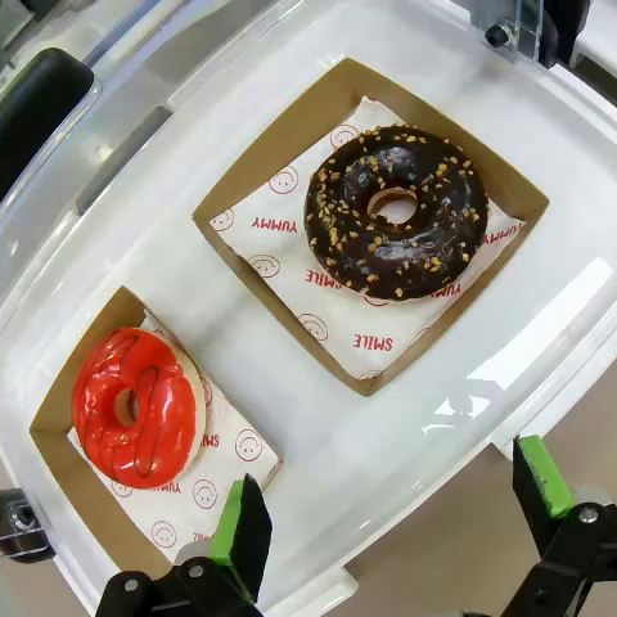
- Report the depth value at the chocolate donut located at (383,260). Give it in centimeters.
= 21.6
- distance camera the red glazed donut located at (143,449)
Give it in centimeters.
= 23.2
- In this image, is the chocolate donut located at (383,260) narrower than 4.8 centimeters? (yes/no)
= no
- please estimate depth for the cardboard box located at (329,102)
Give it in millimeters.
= 256
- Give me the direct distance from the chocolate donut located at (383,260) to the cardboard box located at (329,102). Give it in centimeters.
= 11.1
